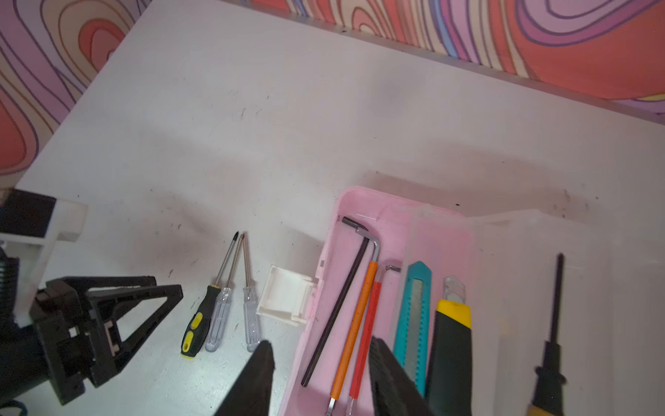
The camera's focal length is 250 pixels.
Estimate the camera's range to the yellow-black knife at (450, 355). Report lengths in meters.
0.218m
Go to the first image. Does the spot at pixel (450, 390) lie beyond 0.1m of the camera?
yes
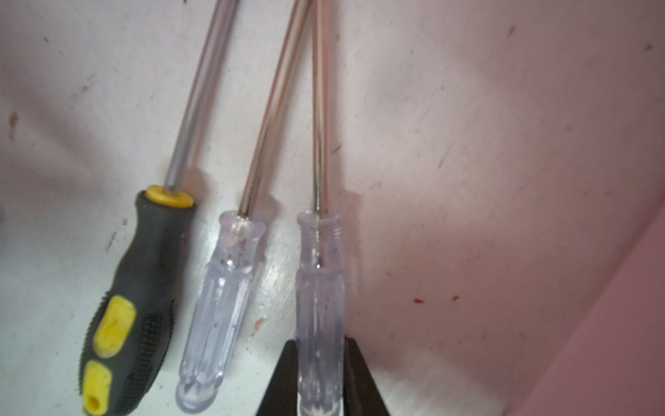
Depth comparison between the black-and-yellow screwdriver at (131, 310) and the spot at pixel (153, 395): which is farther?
the spot at pixel (153, 395)
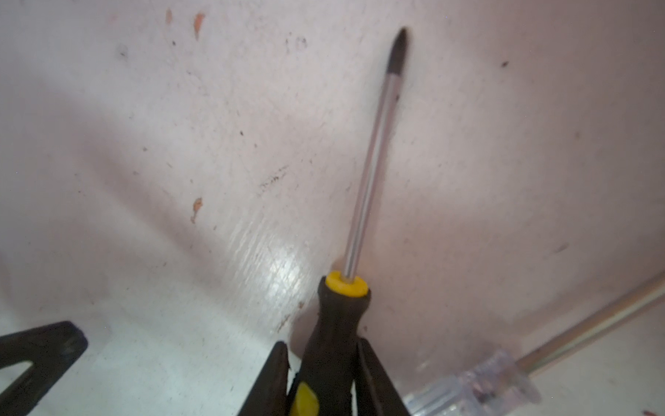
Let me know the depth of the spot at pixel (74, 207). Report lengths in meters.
0.107m
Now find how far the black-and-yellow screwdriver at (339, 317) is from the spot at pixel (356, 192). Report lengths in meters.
0.040m
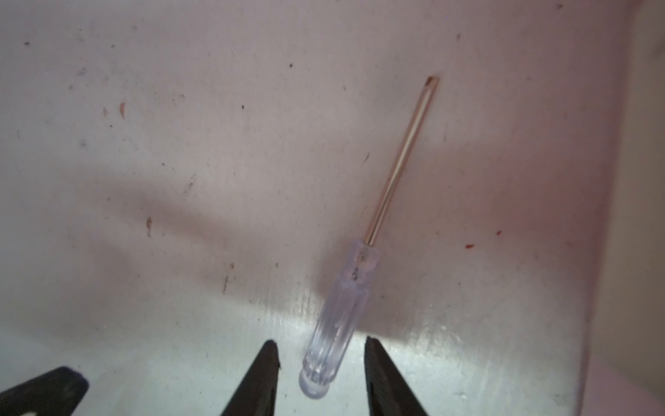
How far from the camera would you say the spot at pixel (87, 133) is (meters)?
0.139m
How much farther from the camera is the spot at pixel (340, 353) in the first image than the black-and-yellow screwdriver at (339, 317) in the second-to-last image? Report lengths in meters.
0.224m
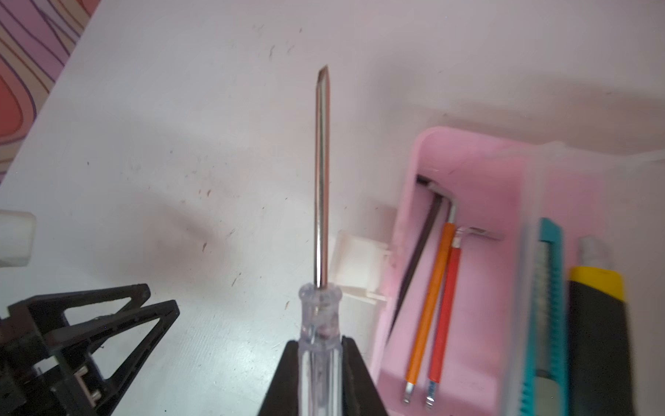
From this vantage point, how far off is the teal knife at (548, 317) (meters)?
0.183m
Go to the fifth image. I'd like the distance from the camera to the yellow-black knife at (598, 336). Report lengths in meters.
0.173m
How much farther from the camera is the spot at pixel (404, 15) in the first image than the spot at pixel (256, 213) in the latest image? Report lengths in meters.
0.131m
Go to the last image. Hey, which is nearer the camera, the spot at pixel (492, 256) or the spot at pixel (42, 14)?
the spot at pixel (492, 256)
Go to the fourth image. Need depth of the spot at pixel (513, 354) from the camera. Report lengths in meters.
0.113m
